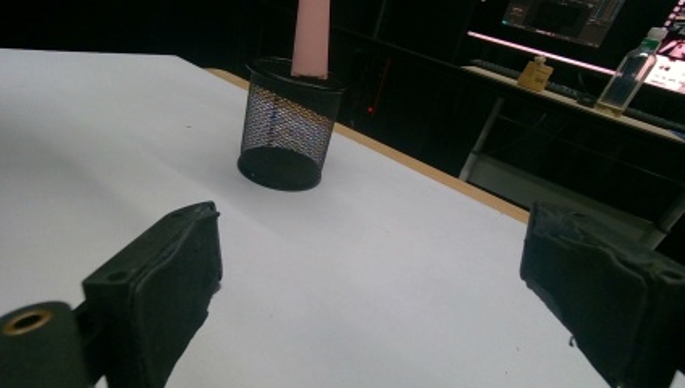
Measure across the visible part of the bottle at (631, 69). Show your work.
Real span ≈ 8.1 cm
Edge pixels: (620, 63), (645, 78)
Span in pixels = √((645 − 620)² + (78 − 63)²) = 29 px
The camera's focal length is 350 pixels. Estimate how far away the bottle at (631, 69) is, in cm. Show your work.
Distance = focal length × real span ÷ span in pixels = 350 × 8.1 ÷ 29 = 97.8 cm
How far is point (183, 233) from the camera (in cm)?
7.4
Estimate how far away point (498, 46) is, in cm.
146.6
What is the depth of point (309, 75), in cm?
30.2
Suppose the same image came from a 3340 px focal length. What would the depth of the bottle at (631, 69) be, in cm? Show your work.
Distance = focal length × real span ÷ span in pixels = 3340 × 8.1 ÷ 29 = 932.9 cm
